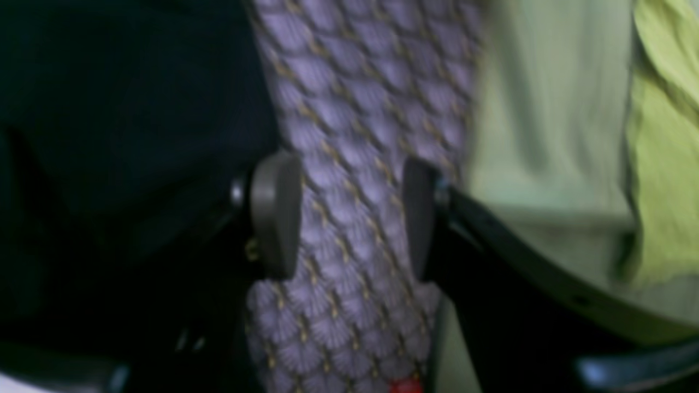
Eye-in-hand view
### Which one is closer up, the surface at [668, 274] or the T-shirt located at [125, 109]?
T-shirt located at [125, 109]

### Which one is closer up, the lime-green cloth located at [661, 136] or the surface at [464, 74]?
surface at [464, 74]

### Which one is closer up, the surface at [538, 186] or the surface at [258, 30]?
surface at [258, 30]

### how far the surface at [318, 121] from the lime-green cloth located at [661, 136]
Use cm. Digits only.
38.8

